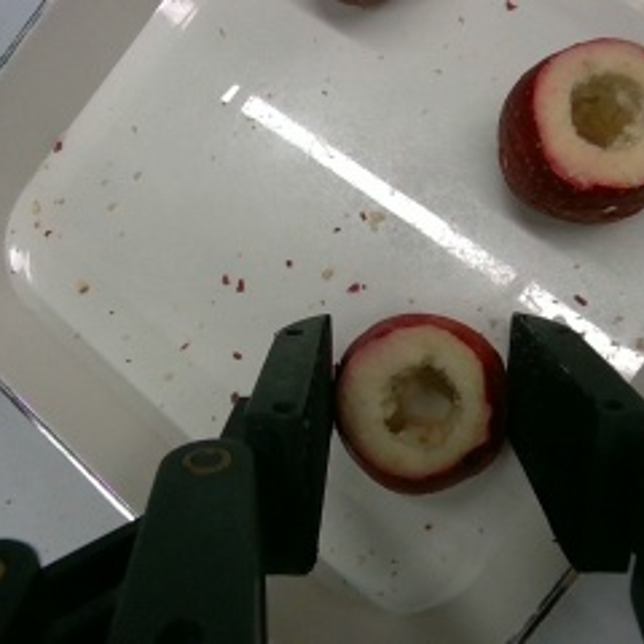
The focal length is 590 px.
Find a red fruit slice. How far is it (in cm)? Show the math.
Pixel: (422, 366)
Edge pixels: (419, 315), (419, 492)
Size in pixels = 492 − 315 = 177 px
True size ≈ 2.5 cm
Depth = focal length × true size / size in pixels = 590 × 2.5 / 177 = 8.3 cm
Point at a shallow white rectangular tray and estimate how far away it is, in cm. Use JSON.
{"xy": [213, 173], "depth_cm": 12.9}
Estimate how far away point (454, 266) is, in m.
0.116
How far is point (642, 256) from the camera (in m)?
0.109
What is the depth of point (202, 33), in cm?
13.5
